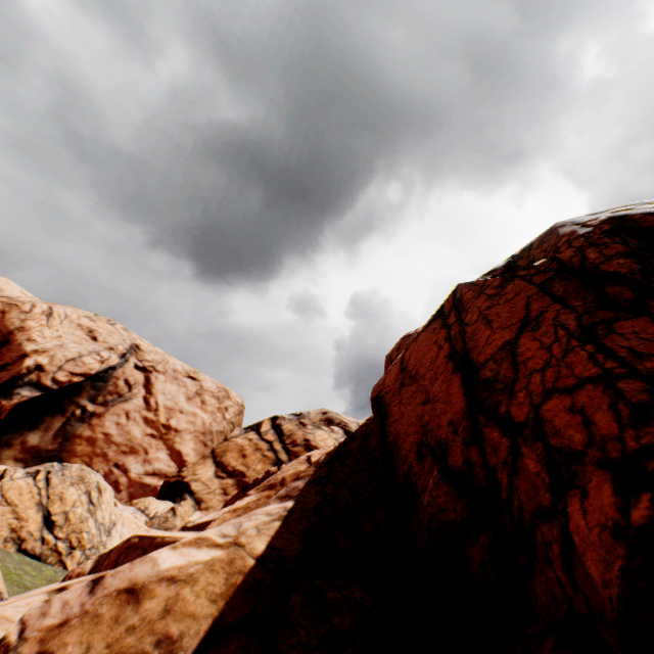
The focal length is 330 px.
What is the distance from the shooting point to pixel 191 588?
655 cm

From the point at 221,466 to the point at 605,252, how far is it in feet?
114

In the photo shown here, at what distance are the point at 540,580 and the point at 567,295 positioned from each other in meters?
6.65

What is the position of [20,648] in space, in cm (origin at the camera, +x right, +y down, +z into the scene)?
(-524, 550, 560)

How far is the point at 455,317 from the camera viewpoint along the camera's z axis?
1226 centimetres

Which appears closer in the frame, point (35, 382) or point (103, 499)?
point (103, 499)

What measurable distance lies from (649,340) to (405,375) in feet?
24.8

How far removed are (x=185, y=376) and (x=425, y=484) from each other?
34.8m

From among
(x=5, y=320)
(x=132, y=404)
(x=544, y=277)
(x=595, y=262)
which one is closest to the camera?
(x=595, y=262)

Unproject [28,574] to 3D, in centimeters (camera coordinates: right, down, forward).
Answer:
(-1335, 1107, 1461)

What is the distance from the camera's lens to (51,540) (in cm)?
1688

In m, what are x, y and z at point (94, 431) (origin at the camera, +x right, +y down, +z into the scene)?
(-21.35, 9.62, 30.03)

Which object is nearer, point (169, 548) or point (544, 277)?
point (169, 548)

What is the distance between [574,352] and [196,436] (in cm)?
3628

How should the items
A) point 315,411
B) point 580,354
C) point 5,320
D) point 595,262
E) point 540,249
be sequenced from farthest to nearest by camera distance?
point 315,411 > point 5,320 > point 540,249 > point 595,262 > point 580,354

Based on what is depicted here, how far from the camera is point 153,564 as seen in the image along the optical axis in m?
6.87

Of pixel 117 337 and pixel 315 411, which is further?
pixel 315 411

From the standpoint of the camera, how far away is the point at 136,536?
13062 millimetres

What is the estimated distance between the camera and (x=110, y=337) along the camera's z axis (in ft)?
109

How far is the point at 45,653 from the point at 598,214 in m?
17.7

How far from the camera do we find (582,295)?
848 cm

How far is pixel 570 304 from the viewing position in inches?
330

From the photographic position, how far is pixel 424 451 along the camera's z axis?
10.1 metres
